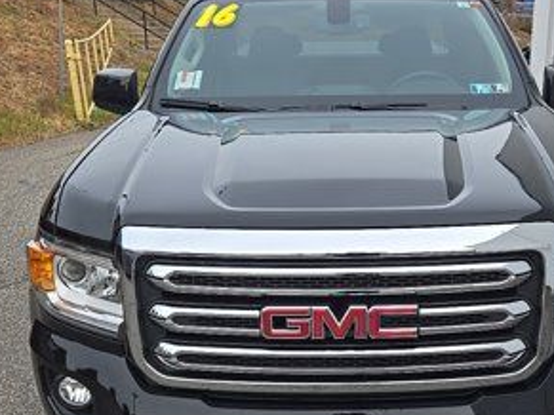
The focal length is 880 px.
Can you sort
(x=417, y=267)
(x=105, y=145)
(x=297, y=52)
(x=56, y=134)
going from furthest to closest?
1. (x=56, y=134)
2. (x=297, y=52)
3. (x=105, y=145)
4. (x=417, y=267)

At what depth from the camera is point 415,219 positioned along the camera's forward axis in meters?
2.21

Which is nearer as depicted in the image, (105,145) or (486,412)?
(486,412)

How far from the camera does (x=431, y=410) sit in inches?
86.6

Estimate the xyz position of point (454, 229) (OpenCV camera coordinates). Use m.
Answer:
(0.44, 0.05, 2.18)

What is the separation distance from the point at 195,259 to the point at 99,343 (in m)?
0.38

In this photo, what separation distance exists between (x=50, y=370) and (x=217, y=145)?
0.87m

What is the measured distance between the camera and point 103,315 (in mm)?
2386

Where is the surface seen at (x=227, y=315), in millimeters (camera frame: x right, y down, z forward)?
(-125, 274, 2230)

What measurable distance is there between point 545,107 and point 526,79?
0.76 feet

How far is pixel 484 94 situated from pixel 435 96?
20 cm

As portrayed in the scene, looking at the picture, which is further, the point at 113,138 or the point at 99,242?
the point at 113,138

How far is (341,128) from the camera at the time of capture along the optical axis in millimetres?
2961

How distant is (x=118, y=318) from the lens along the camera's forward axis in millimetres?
2358

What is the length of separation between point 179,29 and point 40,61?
1619 cm

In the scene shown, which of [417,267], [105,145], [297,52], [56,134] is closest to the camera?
[417,267]

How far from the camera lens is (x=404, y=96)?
3434mm

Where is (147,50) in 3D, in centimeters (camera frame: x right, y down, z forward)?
(-343, -417, 2432)

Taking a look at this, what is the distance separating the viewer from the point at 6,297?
5410 millimetres

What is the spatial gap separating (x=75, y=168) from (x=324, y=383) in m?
1.11

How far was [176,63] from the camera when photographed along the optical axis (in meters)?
3.83

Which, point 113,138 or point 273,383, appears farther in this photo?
point 113,138

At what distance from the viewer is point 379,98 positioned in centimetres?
341
